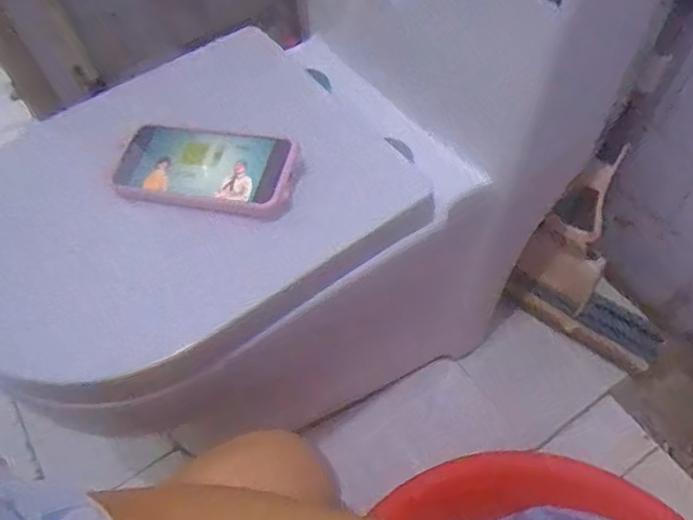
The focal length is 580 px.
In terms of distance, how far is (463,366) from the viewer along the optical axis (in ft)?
3.086

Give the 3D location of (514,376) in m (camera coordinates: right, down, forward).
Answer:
(0.267, 0.186, 0.929)

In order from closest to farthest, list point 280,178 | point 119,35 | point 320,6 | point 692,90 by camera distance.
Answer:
point 280,178 → point 692,90 → point 320,6 → point 119,35

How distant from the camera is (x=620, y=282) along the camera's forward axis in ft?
3.165

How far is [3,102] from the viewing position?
55.73 inches

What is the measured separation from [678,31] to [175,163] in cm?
57.7

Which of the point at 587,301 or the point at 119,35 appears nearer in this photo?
the point at 587,301

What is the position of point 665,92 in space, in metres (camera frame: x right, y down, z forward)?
(0.388, -0.204, 0.710)

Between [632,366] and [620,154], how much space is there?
0.349 meters

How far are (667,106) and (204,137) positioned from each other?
1.849 ft

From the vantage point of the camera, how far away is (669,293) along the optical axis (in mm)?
907

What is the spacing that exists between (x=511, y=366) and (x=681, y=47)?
1.658 ft

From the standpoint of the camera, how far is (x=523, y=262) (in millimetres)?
911

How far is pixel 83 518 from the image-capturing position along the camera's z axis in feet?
0.905

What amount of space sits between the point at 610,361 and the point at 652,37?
1.601 ft

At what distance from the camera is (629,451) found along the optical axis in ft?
2.848

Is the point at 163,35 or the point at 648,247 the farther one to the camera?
the point at 163,35

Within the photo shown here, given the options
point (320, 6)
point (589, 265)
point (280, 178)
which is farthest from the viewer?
point (320, 6)

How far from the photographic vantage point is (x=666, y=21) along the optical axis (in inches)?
26.13

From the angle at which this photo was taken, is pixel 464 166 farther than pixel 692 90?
No

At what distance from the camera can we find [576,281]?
0.902 m

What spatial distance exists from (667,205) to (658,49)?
24.8cm

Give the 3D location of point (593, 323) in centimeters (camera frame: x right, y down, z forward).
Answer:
(39.0, 9.9, 92.1)
